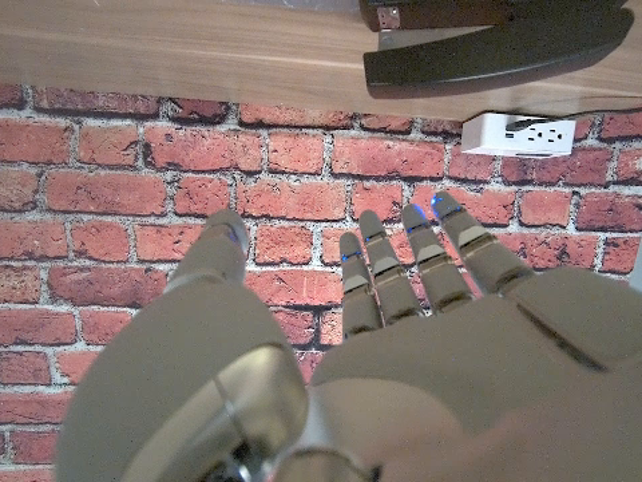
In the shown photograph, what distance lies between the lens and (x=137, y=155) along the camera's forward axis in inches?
19.79

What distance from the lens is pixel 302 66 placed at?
0.32 m

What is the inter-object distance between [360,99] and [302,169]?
0.14 meters

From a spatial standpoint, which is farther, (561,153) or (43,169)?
(43,169)

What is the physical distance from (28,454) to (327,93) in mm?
765

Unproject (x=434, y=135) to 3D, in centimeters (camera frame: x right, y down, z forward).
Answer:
(19.2, -16.2, 48.7)

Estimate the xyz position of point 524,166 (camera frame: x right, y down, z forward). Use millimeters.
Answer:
(356, -119, 487)

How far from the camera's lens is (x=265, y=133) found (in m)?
0.49

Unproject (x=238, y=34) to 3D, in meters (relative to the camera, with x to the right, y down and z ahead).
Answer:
(-0.069, -0.164, 0.270)

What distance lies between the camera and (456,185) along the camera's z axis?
49.2cm

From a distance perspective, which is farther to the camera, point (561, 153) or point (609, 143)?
point (609, 143)

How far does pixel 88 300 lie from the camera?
0.53m

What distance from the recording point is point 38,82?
471 mm

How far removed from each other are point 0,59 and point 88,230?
0.22m

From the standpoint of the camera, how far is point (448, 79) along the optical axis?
0.18m

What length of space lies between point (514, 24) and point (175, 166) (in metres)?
0.48

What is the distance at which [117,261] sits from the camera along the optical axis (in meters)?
0.52

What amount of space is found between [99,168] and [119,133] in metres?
0.06

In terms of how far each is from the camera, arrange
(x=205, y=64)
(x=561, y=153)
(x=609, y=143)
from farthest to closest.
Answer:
(x=609, y=143)
(x=561, y=153)
(x=205, y=64)

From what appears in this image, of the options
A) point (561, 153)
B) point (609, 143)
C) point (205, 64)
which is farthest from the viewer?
point (609, 143)

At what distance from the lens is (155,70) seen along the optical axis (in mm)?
378

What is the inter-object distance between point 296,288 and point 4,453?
583 mm
